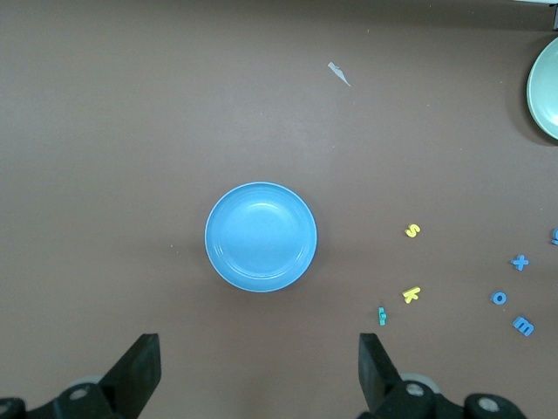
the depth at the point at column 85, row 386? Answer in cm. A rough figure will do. 10
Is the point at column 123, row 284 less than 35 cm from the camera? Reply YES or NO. NO
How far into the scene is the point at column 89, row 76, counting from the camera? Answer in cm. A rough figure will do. 58
